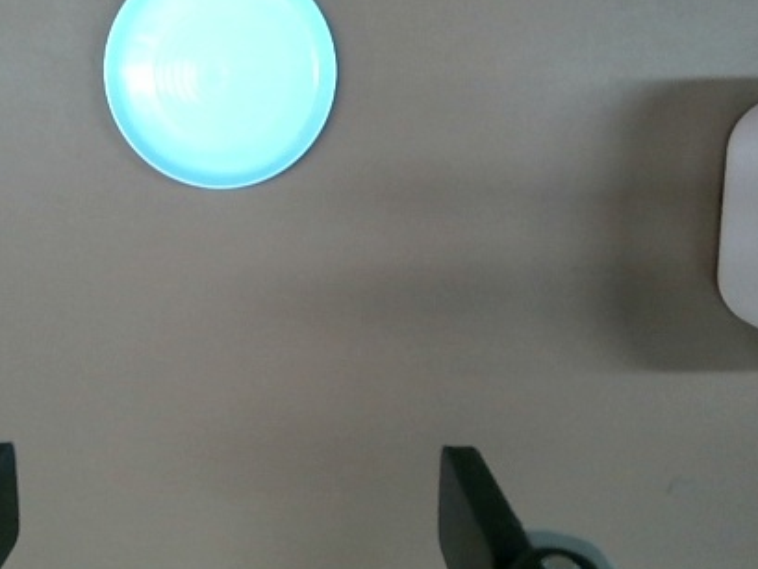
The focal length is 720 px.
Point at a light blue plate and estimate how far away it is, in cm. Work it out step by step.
Position in the image: (219, 69)
Endpoints: (104, 71), (334, 71)
Apparent span = 334 − 104 = 230 px
Actual span ≈ 18.4 cm
Depth = focal length × actual span ÷ apparent span = 720 × 18.4 ÷ 230 = 57.6 cm
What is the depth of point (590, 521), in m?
0.654
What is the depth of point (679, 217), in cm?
61.9
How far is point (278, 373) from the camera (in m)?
0.626
